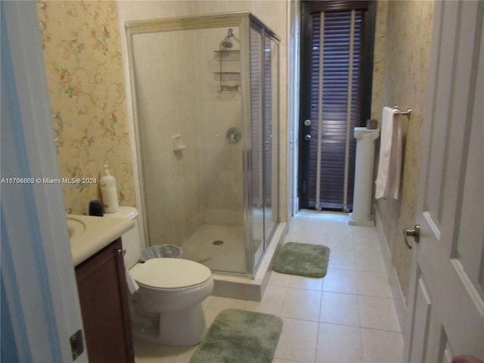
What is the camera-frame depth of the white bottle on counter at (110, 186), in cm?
198.2
